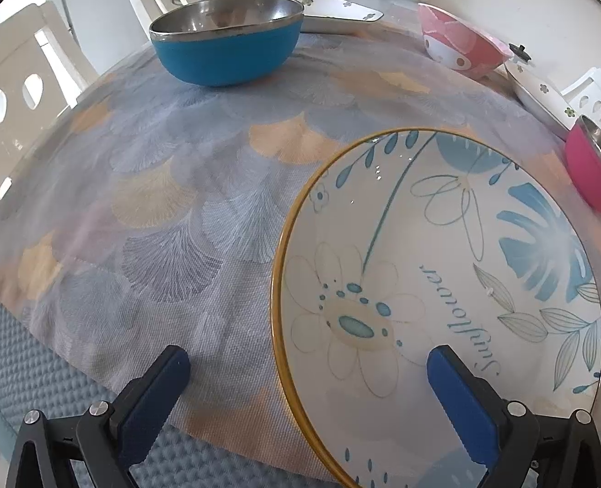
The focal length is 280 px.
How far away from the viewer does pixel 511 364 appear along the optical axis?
0.348 ft

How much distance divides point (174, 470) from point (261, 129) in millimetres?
190

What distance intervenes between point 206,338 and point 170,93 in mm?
194

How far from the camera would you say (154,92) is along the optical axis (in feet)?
0.63

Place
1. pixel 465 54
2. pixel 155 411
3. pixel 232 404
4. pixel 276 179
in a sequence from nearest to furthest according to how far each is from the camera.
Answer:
pixel 155 411
pixel 232 404
pixel 276 179
pixel 465 54

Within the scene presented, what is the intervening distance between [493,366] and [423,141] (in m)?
0.12

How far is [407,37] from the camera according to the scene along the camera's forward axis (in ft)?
0.98

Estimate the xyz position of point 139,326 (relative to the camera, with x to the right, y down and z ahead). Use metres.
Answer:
(-0.073, 0.036, 0.108)

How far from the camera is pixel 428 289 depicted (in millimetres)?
124

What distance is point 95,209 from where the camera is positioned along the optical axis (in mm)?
136

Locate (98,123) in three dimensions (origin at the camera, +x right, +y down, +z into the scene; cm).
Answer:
(-16.8, -10.5, 17.5)

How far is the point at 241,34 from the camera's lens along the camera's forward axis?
0.14 metres

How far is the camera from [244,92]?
0.19m

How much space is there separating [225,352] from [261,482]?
0.191 feet

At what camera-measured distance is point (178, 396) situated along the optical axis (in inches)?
3.52

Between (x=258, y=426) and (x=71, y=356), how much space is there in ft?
0.33

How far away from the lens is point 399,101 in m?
0.20

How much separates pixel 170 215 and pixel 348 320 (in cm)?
10.2

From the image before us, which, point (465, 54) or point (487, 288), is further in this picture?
point (465, 54)

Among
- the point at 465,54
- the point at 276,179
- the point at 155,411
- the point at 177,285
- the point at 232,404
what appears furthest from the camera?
the point at 465,54

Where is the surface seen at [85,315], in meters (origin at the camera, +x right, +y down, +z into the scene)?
(-0.108, 0.033, 0.107)

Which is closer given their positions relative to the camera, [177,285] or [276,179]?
[177,285]

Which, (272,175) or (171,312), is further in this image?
(272,175)
